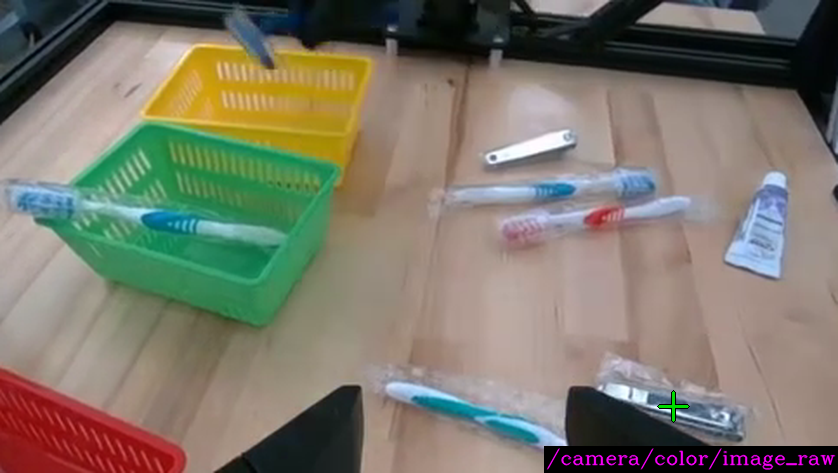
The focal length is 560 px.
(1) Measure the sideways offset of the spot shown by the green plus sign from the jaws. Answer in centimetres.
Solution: 13.3 centimetres to the right
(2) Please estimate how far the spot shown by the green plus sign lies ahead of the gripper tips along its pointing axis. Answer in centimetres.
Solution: 18.3 centimetres
